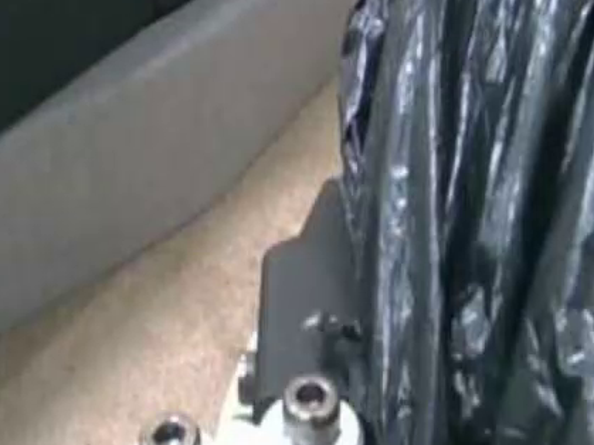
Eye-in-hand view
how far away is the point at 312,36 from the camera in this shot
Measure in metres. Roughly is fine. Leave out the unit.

0.86

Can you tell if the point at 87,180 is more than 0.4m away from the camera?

yep

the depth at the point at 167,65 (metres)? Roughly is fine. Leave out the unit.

0.67

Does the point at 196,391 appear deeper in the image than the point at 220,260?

nope

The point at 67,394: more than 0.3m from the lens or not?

yep

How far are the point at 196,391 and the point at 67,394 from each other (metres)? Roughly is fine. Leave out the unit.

0.12

